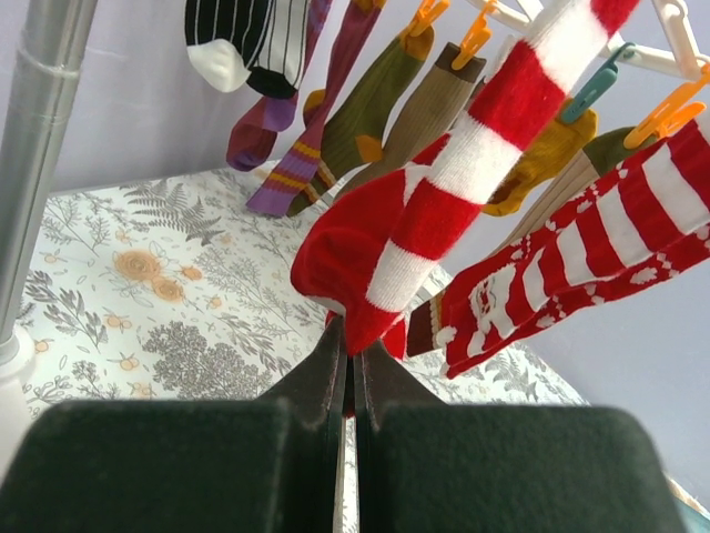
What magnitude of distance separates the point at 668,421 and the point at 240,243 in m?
0.74

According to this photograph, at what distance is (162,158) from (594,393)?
79.1cm

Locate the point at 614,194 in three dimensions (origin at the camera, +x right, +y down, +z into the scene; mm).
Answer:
(154, -45, 257)

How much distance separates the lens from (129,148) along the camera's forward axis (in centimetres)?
54.1

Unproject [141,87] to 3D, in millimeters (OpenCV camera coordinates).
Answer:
(-246, -212, 497)

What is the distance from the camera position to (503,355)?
708 millimetres

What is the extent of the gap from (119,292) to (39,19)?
29.5 centimetres

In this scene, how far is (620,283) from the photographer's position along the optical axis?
0.854 ft

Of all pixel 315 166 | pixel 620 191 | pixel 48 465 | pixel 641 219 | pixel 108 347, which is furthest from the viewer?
pixel 315 166

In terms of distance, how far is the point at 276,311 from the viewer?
0.52 meters

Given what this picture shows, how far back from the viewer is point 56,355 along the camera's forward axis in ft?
1.17

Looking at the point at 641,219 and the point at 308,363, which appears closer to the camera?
the point at 308,363

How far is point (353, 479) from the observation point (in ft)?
0.36

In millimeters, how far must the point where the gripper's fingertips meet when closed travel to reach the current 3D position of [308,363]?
50

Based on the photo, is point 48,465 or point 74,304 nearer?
point 48,465

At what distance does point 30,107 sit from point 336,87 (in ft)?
1.25

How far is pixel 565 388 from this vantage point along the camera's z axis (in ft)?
2.42

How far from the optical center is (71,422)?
34mm

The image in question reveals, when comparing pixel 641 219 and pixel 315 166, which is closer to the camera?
pixel 641 219

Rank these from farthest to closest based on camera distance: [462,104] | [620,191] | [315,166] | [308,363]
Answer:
[315,166]
[462,104]
[620,191]
[308,363]

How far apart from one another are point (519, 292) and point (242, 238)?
382mm

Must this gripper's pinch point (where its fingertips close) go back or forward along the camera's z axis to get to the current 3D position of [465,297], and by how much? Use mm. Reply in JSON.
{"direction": "forward", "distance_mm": 266}

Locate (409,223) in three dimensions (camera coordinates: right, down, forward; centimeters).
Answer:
(1.1, -0.9, 8.7)

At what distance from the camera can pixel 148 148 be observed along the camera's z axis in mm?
563

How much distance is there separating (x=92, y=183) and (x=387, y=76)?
1.280ft

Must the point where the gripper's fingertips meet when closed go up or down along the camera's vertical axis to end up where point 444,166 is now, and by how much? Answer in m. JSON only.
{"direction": "up", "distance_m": 0.038}

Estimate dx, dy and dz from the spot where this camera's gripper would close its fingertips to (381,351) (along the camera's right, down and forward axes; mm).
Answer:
(8, 1, -41)
